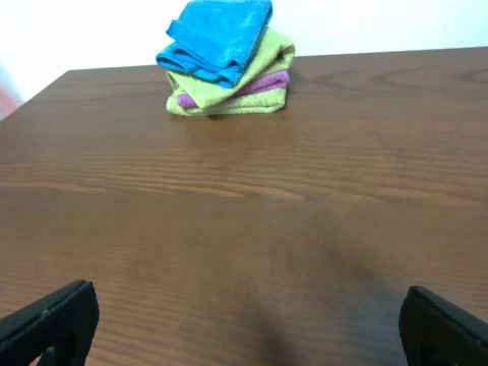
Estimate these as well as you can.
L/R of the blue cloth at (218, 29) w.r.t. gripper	left
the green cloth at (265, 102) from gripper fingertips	37 cm
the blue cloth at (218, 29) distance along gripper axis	42 cm
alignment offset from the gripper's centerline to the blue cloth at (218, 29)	left: 4 cm and up: 6 cm
